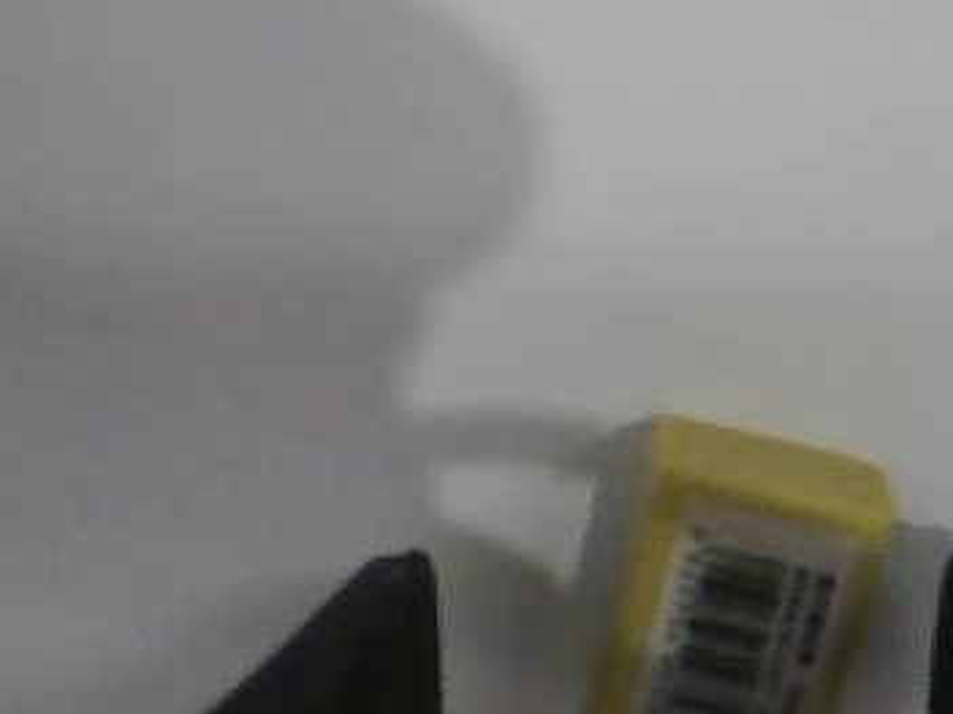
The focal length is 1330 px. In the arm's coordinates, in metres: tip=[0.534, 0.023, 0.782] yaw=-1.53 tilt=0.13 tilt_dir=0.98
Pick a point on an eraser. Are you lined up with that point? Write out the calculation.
Eraser: at (737, 620)
Where the gripper would land: (678, 647)
Error right in the picture ≈ 0.005 m
Error up in the picture ≈ 0.008 m
Picture right, in the arm's axes = (cos(yaw), sin(yaw)) = (cos(-1.53), sin(-1.53)) = (0.041, -0.999)
Picture up, in the arm's axes = (-sin(yaw), cos(yaw)) = (0.999, 0.041)
Move = error right · picture right + error up · picture up = 0.005 · (0.041, -0.999) + 0.008 · (0.999, 0.041) = (0.008, -0.005) m
Target = tip + move = (0.534, 0.023) + (0.008, -0.005) = (0.542, 0.018) m
Distance to move = √(0.008² + (-0.005)²) = 0.009 m
Lined up (within 0.02 m)? 0.009 < 0.02, so yes
